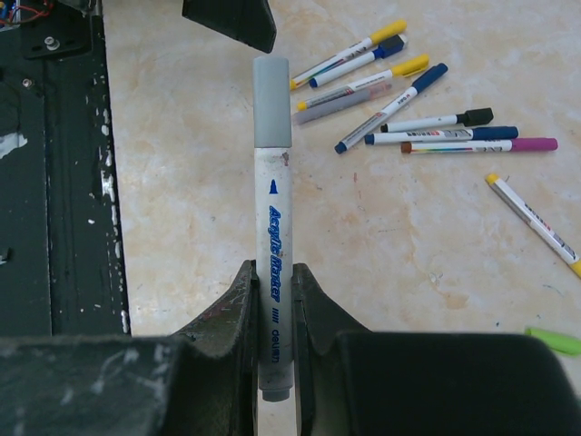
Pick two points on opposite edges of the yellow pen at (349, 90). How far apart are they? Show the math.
Real size ≈ 14.1 cm
Edges: (298, 110), (429, 60)
Apparent size = √((429 - 298)² + (110 - 60)²) = 140 px
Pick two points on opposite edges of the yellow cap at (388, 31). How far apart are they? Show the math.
Real size ≈ 4.2 cm
Edges: (371, 40), (406, 22)
Apparent size = √((406 - 371)² + (40 - 22)²) = 39 px
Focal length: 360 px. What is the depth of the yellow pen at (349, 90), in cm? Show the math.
Depth = focal length × real size / apparent size = 360 × 14.1 / 140 = 36.3 cm
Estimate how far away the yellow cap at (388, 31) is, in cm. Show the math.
Depth = focal length × real size / apparent size = 360 × 4.2 / 39 = 38.8 cm
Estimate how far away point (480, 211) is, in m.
0.320
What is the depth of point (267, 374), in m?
0.121
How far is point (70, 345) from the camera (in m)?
0.034
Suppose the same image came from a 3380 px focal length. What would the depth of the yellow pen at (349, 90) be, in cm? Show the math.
Depth = focal length × real size / apparent size = 3380 × 14.1 / 140 = 340.4 cm
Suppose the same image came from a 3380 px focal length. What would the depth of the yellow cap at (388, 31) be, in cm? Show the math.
Depth = focal length × real size / apparent size = 3380 × 4.2 / 39 = 364.0 cm
